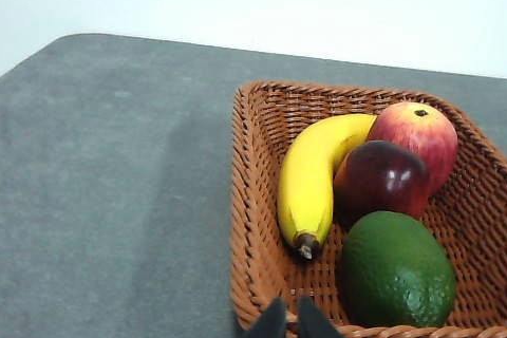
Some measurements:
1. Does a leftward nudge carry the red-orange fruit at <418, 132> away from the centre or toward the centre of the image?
Toward the centre.
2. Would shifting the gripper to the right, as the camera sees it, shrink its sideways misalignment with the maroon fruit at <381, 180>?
Yes.
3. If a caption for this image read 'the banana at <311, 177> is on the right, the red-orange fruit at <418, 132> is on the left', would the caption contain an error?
Yes.
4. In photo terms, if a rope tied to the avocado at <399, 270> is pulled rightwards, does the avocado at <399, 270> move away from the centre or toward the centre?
Away from the centre.
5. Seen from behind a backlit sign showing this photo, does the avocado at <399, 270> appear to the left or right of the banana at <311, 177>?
Left.
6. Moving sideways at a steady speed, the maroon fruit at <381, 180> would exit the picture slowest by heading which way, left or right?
Left.
